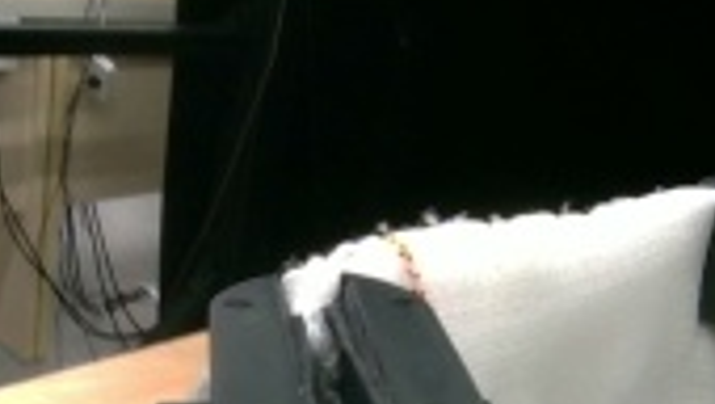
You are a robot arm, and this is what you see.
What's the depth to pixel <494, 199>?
Its depth is about 5 feet.

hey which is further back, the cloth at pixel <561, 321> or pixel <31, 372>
I'd go with pixel <31, 372>.

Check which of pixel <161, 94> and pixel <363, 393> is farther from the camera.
Pixel <161, 94> is the farther one.

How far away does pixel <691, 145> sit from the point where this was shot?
Depth: 4 feet.

